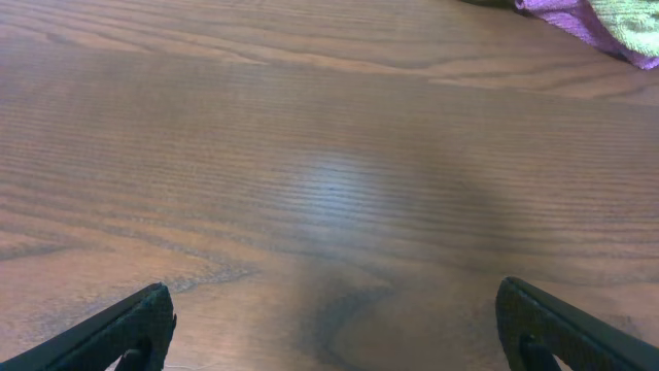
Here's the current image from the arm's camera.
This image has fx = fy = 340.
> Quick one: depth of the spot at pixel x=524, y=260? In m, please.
0.201
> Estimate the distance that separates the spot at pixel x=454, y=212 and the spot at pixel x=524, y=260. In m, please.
0.049
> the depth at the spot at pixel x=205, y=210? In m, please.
0.214
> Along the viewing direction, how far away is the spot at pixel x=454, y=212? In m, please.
0.217
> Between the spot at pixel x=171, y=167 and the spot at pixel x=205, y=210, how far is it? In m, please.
0.044
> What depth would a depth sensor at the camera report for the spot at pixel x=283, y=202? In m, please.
0.218
